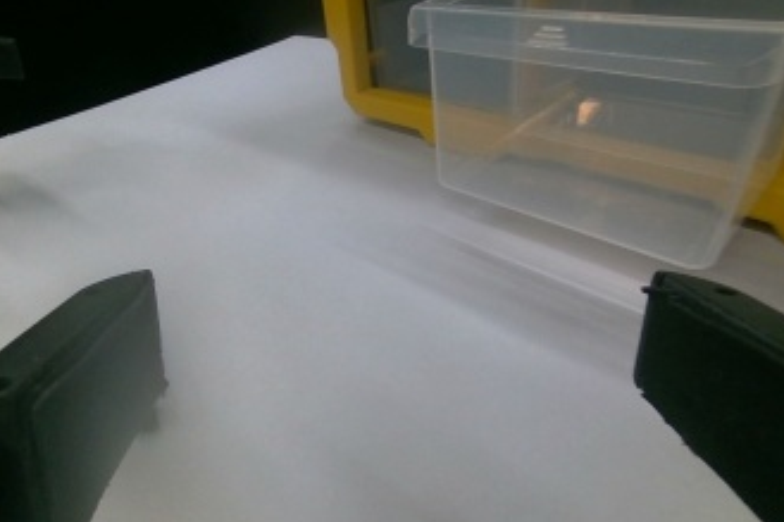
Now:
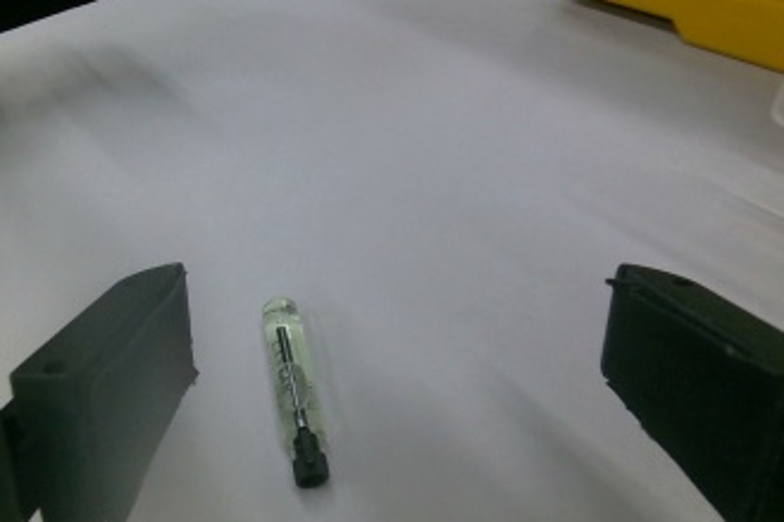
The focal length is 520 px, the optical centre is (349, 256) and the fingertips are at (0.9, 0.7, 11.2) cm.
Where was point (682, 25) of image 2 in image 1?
[425, 133]
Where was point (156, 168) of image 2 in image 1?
[42, 257]
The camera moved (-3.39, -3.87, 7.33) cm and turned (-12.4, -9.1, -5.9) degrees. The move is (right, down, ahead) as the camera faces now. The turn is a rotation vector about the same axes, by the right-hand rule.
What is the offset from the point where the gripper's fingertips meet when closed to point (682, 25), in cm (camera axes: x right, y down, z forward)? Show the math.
Match in image 1: (425, 133)
Lens distortion: small
With the camera's turn undone = (425, 133) rotated by (12.4, 9.1, 5.9) degrees = (542, 12)
Shift in x = 542 - 682 = -140 px
Pixels from centre = 542 - 349 = 193 px
Depth = (focal length * move right - pixels from centre * move ahead) / shift = (520 * (-3.39) - 193 * 7.33) / (-140) = (-1762.8 - 1414.69) / (-140) = -3177.49 / (-140) = 22.7 cm
Right of the camera: about 14.8 cm
Down from the camera: about -10.2 cm
Offset = (right, down, depth) - fingertips = (14.8, -10.2, 22.7) - (0.9, 0.7, 11.2) = (13.9, -10.9, 11.5) cm
Would the fingertips close on that exact spot? no
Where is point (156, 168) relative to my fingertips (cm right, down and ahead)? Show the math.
Match in image 1: (42, 257)
Lens distortion: small
With the camera's turn undone = (42, 257) rotated by (12.4, 9.1, 5.9) degrees = (145, 121)
Shift in y = 121 - 168 = -47 px
Pixels from centre = 121 - 256 = -135 px
Depth = (focal length * move down - pixels from centre * move ahead) / shift = (520 * (-3.87) - (-135) * 7.33) / (-47) = (-2012.4 - (-989.55)) / (-47) = -1022.85 / (-47) = 21.8 cm
Right of the camera = (x - centre x) * depth / focal length = (156 - 349) * 21.8 / 520 = -8.1 cm
Down from the camera = (y - centre y) * depth / focal length = (168 - 256) * 21.8 / 520 = -3.7 cm
Offset = (right, down, depth) - fingertips = (-8.1, -3.7, 21.8) - (0.9, 0.7, 11.2) = (-9.0, -4.4, 10.6) cm
Would the fingertips close on that exact spot? no
